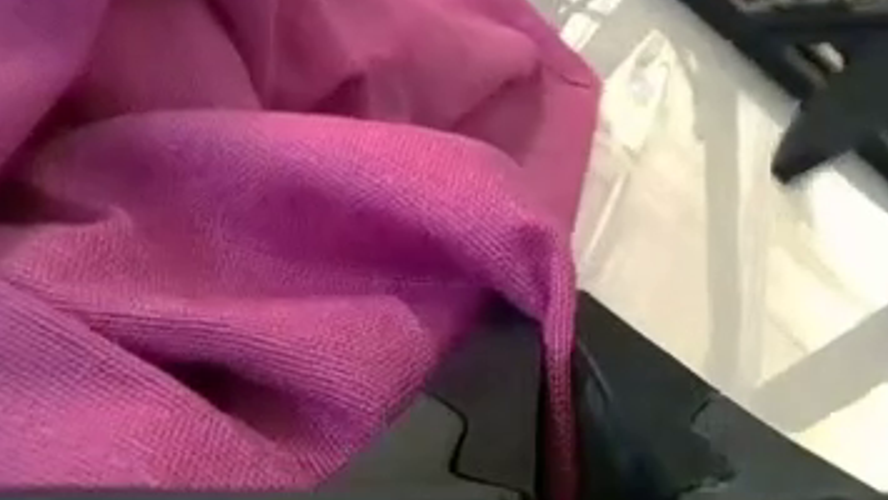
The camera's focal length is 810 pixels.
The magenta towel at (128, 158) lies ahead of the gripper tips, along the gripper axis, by 1.0 cm.
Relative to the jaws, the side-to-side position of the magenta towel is 5.8 cm left.
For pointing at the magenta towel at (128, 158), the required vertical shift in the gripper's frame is up.
